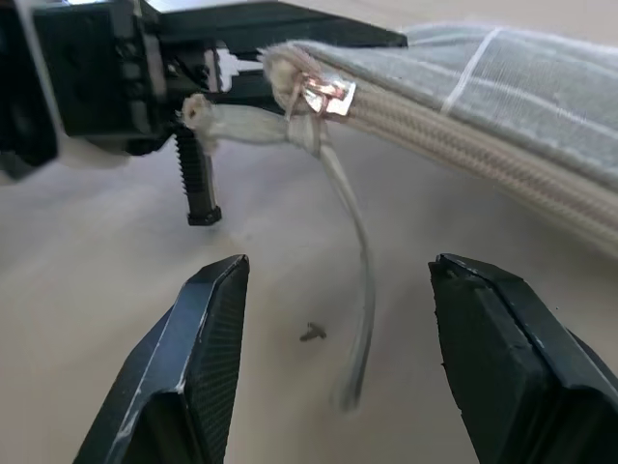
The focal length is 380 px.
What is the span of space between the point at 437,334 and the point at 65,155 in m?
0.123

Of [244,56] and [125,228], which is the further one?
[125,228]

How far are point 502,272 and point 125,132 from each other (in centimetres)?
10.8

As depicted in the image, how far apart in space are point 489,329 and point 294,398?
4.9 centimetres

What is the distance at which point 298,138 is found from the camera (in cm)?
9.7

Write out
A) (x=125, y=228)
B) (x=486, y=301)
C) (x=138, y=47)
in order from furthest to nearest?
(x=125, y=228), (x=138, y=47), (x=486, y=301)

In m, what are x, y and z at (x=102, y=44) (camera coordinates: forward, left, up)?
(0.100, 0.053, 0.050)

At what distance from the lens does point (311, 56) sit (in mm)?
88

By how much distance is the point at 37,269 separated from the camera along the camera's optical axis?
0.513 feet

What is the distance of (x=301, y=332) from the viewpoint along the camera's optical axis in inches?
4.44

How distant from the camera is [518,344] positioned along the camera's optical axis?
0.202 ft

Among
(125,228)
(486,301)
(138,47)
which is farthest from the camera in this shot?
(125,228)

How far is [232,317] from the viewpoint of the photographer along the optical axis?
8.0 centimetres

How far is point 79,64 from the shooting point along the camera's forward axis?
0.338 ft

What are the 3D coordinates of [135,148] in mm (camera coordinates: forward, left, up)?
(125, 56, 28)

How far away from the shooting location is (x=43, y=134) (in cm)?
11.2

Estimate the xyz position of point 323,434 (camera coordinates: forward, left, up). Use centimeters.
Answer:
(8.1, -0.4, -4.3)

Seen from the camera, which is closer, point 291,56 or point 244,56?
point 291,56

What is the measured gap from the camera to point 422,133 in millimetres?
87

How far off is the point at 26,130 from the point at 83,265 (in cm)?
6.4

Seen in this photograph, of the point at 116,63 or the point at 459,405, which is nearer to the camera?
the point at 459,405

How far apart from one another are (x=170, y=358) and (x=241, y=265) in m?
0.035
